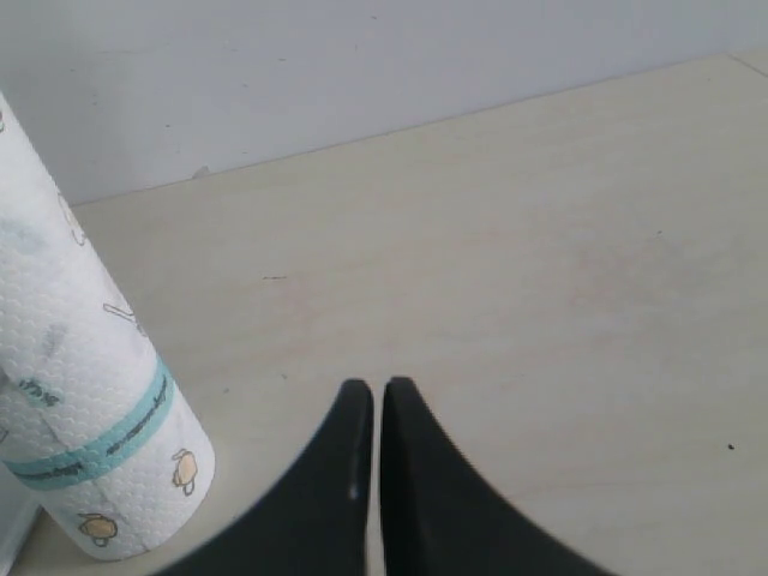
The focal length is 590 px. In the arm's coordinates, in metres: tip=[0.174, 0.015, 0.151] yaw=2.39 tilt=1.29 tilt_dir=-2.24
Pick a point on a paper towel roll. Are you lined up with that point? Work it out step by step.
Paper towel roll: at (102, 435)
Where the gripper would land if it went straight down: below the image
Offset right in the image ≈ -0.153 m
Offset up in the image ≈ 0.093 m
Image right, in the arm's axes = (cos(yaw), sin(yaw)) = (cos(2.39), sin(2.39)) = (-0.731, 0.683)
Image up, in the arm's axes = (-sin(yaw), cos(yaw)) = (-0.683, -0.731)
Move = offset right · image right + offset up · image up = -0.153 · (-0.731, 0.683) + 0.093 · (-0.683, -0.731) = (0.048, -0.172) m
New position = tip + move = (0.174, 0.015) + (0.048, -0.172) = (0.222, -0.157) m
Length of the move = √(0.048² + (-0.172)²) = 0.179 m
Lined up (within 0.02 m)? 0.179 ≥ 0.02, so no
